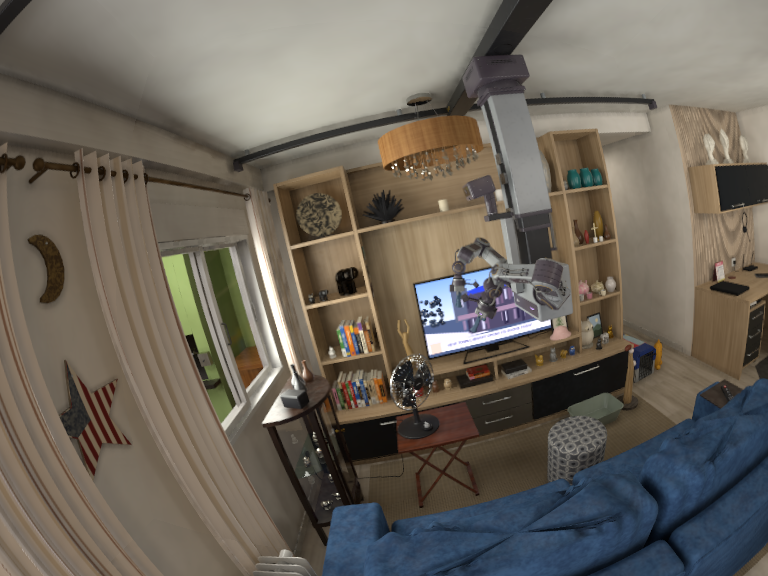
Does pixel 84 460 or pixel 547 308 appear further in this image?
pixel 547 308

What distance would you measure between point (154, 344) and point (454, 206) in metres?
2.236

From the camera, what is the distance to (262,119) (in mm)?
1541

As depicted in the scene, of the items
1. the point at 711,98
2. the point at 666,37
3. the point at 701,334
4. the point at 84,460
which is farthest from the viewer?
the point at 701,334

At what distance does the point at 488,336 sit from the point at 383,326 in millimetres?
837

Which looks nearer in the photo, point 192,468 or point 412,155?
point 192,468

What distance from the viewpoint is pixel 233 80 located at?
105.2cm

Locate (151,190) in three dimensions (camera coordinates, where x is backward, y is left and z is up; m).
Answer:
(-1.213, 1.020, 0.428)

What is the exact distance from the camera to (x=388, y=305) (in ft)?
8.808

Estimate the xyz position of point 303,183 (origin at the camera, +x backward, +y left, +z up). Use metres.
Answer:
(-2.449, 0.609, 0.791)

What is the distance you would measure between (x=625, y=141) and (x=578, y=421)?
3.069 m

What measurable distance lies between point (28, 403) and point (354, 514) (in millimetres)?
1351

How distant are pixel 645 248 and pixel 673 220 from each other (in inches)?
23.86

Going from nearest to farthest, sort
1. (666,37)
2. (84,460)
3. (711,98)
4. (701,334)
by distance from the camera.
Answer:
1. (84,460)
2. (666,37)
3. (711,98)
4. (701,334)

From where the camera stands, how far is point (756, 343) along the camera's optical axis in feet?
5.792

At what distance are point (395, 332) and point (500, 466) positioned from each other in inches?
52.48

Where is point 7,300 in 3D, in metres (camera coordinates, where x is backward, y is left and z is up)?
(-0.438, 0.871, -0.029)

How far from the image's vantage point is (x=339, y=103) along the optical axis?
160.9 centimetres

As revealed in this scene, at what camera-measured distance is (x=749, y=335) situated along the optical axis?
1.749 m

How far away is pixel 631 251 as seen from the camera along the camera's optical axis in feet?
10.881

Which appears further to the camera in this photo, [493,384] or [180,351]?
[493,384]

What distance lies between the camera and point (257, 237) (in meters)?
2.125

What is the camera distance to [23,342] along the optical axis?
1.523 feet
